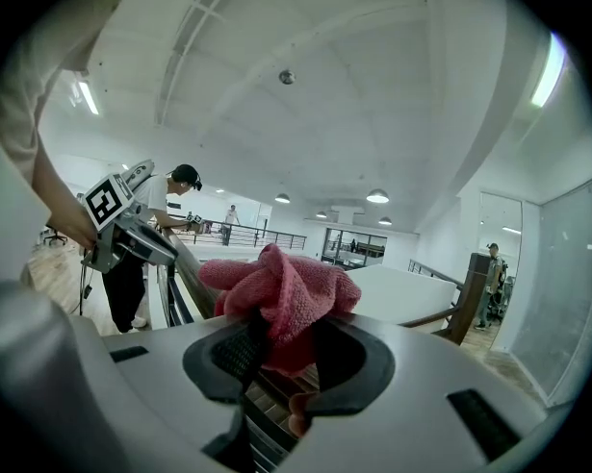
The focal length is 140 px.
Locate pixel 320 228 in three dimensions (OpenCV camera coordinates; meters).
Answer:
(1.197, -0.407, 7.247)

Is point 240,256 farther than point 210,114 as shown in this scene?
Yes

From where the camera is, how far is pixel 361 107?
2.241m

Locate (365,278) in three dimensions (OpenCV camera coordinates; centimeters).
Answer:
(75.5, 45.3, 149.1)

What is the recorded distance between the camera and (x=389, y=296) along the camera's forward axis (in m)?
1.306

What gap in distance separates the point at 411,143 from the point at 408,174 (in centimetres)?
132.3

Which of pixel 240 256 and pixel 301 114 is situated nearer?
pixel 301 114

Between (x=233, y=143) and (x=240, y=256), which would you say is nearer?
(x=233, y=143)

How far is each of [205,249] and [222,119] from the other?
4088mm

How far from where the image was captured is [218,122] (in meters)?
2.981

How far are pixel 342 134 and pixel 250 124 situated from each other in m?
2.317

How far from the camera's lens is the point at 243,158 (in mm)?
4670

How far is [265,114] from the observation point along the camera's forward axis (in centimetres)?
281.4

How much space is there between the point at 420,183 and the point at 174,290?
604.9 cm

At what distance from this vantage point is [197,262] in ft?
1.230

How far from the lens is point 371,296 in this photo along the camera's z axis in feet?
4.637

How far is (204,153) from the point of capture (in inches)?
156.81
